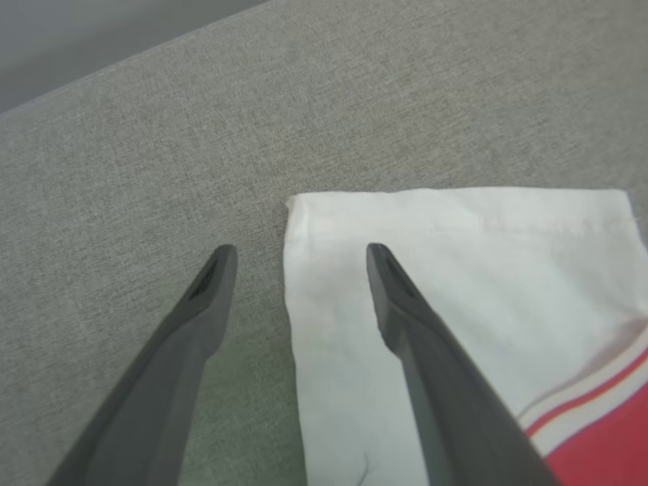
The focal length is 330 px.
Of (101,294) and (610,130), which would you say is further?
(610,130)

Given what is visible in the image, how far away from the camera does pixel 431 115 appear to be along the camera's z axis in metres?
0.14

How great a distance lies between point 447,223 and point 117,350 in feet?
0.43

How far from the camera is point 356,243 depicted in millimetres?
125

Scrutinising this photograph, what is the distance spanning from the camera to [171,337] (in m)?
0.07

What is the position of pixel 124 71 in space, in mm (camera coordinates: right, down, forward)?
(-91, -79, 138)

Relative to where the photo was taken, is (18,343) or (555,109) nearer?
(18,343)

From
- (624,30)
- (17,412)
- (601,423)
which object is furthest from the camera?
(624,30)

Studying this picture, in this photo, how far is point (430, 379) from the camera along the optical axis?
0.224ft

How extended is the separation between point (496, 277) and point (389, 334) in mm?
64

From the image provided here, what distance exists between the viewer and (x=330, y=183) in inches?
5.09

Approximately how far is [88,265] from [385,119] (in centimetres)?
13.1

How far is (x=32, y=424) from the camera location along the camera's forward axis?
0.11 m

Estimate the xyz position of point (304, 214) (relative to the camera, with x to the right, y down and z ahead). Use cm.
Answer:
(-0.7, -1.1, 12.4)

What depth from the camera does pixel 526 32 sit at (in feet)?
0.50

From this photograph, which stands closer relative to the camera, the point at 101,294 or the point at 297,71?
the point at 101,294

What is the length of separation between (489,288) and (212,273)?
0.327ft

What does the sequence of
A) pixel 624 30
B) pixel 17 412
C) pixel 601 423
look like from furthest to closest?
pixel 624 30 → pixel 601 423 → pixel 17 412

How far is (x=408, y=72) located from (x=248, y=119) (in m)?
0.07

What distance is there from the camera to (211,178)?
4.96 inches

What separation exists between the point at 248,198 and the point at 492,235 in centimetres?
9.4

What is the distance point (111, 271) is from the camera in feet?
0.38

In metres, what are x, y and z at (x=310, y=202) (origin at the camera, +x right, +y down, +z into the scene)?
(-0.005, -0.016, 0.126)
